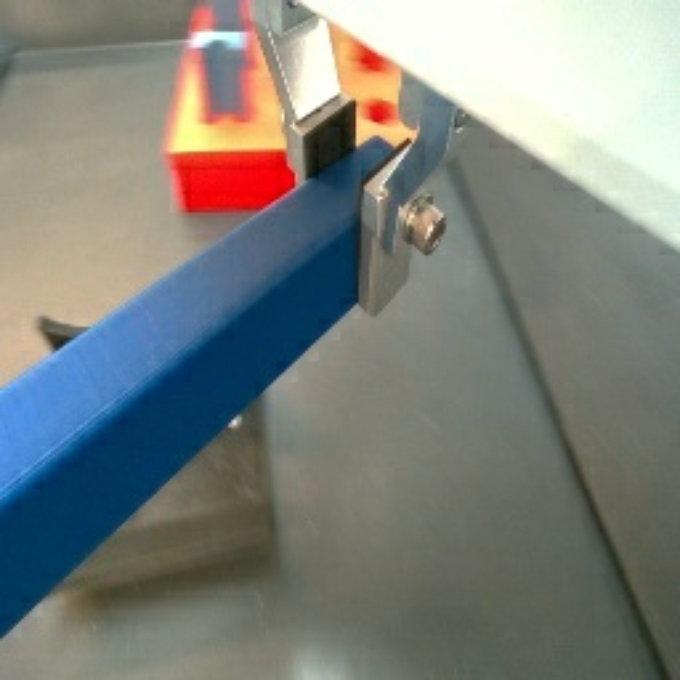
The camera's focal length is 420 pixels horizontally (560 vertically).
Operator: Which is closer to where the photo was taken from, the surface at (x=362, y=86) or the surface at (x=606, y=545)?
Robot: The surface at (x=606, y=545) is in front.
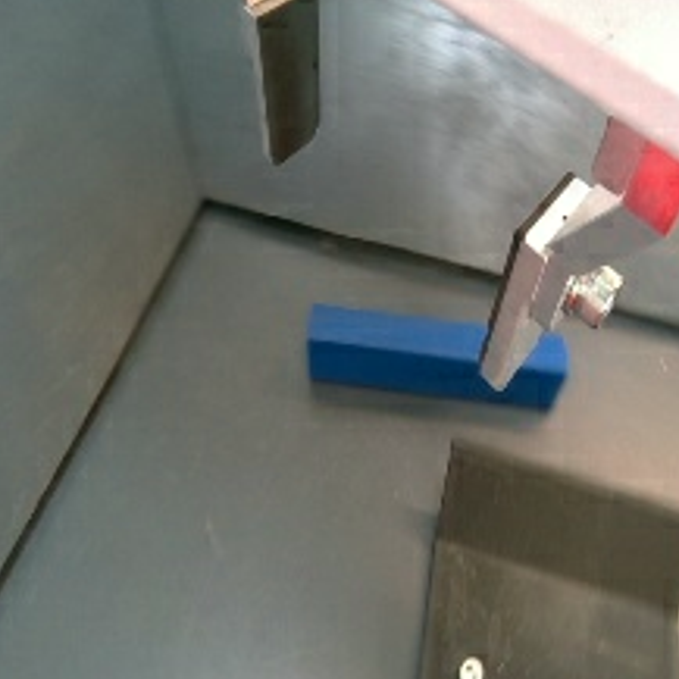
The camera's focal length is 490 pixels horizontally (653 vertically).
Operator: Which is closer to where the photo was taken from, the surface at (x=627, y=164) or the surface at (x=643, y=314)?
Robot: The surface at (x=627, y=164) is in front.
